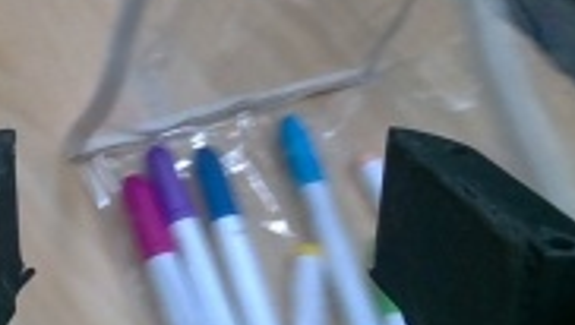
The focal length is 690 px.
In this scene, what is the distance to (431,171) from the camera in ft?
0.308

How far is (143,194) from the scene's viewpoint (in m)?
0.326

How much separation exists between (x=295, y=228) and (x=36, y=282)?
0.134 meters

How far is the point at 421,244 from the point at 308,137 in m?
0.289

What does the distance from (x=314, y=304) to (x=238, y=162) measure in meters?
0.091

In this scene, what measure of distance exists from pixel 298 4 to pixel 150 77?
0.131m

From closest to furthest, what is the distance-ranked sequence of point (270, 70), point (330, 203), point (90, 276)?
point (90, 276), point (330, 203), point (270, 70)

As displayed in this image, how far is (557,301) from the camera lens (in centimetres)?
7.8

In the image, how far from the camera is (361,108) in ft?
1.411

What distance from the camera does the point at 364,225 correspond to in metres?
0.378

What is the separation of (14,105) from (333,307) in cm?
19.5

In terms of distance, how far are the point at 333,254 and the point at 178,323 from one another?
89 millimetres

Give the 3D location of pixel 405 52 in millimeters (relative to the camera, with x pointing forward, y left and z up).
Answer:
(476, -75, 73)

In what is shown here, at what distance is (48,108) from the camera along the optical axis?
1.173 ft

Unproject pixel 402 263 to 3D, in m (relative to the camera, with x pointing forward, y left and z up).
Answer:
(0.101, -0.015, -0.014)

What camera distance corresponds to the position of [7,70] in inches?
14.34

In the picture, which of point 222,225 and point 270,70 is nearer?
point 222,225

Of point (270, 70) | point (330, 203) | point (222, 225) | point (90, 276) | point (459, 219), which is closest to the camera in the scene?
point (459, 219)

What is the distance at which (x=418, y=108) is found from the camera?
17.52 inches

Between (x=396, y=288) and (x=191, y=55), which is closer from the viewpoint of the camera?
(x=396, y=288)

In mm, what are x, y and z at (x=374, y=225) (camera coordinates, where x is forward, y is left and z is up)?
(380, -43, -33)

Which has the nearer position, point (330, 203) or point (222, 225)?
point (222, 225)

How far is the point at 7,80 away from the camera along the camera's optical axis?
360mm
